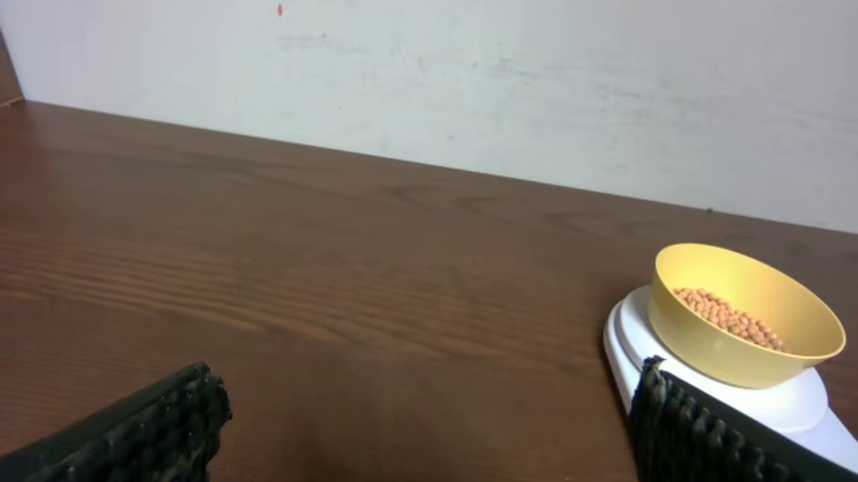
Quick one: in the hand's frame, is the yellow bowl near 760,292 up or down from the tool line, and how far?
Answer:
down by 0.110 metres
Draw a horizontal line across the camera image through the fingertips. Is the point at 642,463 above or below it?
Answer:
below
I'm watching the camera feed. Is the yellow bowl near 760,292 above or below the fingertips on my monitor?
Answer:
above
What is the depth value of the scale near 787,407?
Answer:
0.285 metres
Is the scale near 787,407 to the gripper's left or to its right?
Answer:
right
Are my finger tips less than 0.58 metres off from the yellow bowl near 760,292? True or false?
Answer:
true
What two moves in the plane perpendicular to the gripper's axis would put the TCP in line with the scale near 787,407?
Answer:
right by 0.235 metres, then down by 0.152 metres
